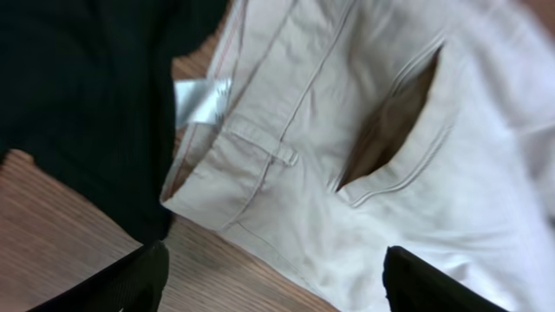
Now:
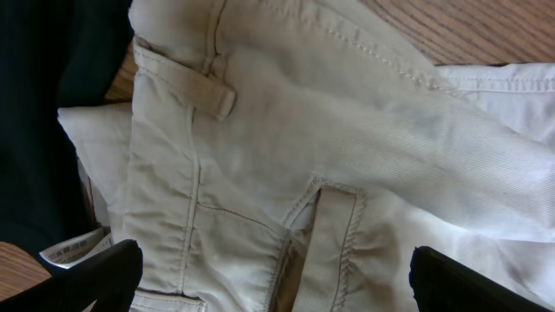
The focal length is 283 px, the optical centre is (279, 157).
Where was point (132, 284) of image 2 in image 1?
on the gripper
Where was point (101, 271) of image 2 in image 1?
on the gripper
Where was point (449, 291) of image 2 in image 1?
on the gripper
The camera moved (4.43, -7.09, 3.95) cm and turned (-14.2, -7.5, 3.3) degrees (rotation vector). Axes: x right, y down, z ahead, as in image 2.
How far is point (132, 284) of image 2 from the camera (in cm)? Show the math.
In image 1: it moves with the camera, so can't triangulate
Depth ≈ 9.0 cm
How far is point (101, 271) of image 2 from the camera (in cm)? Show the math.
In image 1: it moves with the camera, so can't triangulate
Depth ≈ 7.4 cm
